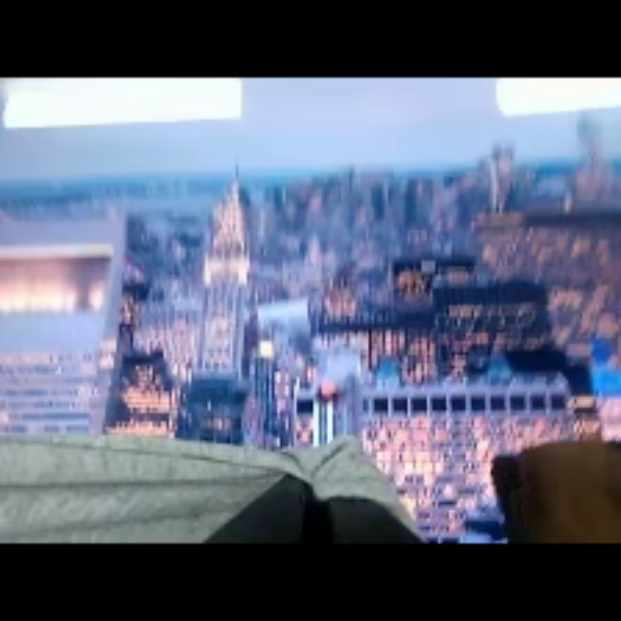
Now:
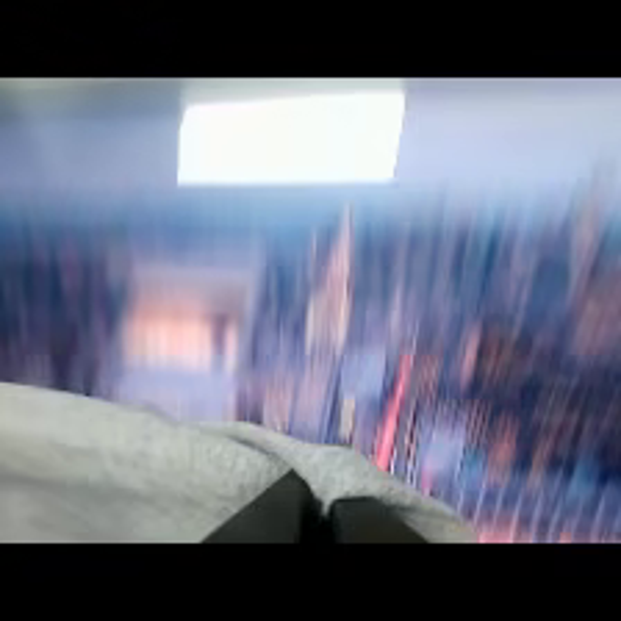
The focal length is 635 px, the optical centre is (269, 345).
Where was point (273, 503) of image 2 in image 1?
on the gripper
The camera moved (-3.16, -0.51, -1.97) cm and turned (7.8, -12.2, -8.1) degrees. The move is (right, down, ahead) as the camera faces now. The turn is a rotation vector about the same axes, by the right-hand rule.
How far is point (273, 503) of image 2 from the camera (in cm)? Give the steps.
Same point in image 1: it moves with the camera, so can't triangulate
Depth by eye ~ 13.7 cm
